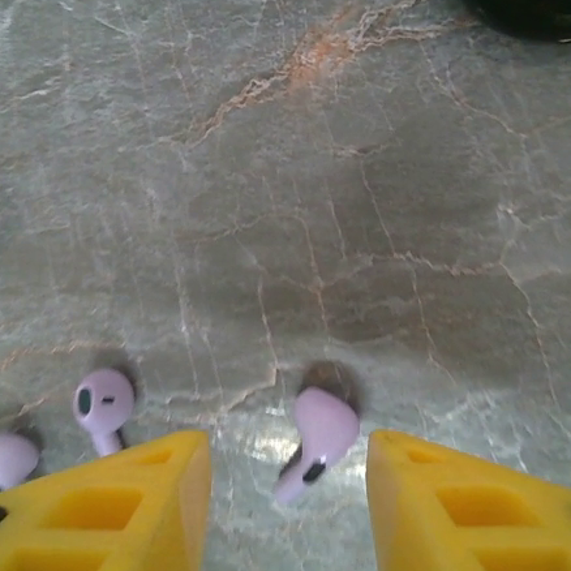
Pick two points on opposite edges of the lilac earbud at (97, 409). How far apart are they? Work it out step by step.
Actual span ≈ 1.4 cm
Edge pixels: (74, 403), (128, 418)
Span in pixels = √((128 - 74)² + (418 - 403)²) = 56 px
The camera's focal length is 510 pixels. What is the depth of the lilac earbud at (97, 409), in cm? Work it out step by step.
Depth = focal length · actual span / span in pixels = 510 · 1.4 / 56 = 12.8 cm
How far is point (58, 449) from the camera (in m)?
0.146
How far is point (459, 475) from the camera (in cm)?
7.2
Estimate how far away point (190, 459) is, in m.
0.077
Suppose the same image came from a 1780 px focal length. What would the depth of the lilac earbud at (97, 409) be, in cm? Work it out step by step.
Depth = focal length · actual span / span in pixels = 1780 · 1.4 / 56 = 44.5 cm
